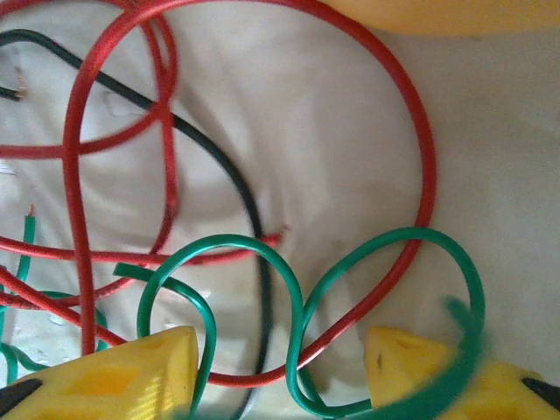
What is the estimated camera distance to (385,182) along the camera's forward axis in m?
0.087

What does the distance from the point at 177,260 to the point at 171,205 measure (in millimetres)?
18

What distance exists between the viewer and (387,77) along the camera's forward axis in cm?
8.3

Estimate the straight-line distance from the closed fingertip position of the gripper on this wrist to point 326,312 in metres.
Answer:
0.015

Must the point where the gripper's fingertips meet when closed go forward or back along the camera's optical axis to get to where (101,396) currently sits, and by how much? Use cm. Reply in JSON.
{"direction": "back", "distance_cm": 3.4}

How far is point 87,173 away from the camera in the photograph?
108mm

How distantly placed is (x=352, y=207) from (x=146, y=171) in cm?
6.1

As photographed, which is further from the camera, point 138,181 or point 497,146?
point 138,181

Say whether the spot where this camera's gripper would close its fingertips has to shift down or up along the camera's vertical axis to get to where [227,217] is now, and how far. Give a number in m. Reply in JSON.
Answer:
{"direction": "up", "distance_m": 0.034}

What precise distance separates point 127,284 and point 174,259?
0.097 feet

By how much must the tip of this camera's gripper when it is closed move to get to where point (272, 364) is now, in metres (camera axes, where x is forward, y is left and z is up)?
(0.010, 0.003, -0.010)

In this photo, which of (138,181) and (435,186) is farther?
(138,181)

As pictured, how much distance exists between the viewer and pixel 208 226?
10.1 centimetres

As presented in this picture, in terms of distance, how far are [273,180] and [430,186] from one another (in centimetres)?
4.0

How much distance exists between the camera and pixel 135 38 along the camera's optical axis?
0.317 feet

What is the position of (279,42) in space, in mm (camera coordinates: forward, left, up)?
(87, 0, 44)

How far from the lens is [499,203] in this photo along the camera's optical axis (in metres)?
0.081

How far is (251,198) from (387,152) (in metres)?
0.038

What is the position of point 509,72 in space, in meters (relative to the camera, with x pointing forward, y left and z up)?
(0.076, -0.052, 0.032)

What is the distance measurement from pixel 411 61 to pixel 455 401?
0.235ft

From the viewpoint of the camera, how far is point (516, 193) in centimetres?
8.0

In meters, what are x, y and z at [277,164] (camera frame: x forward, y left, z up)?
(0.093, 0.001, 0.013)

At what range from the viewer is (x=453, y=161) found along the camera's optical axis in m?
0.082

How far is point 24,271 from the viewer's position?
119mm
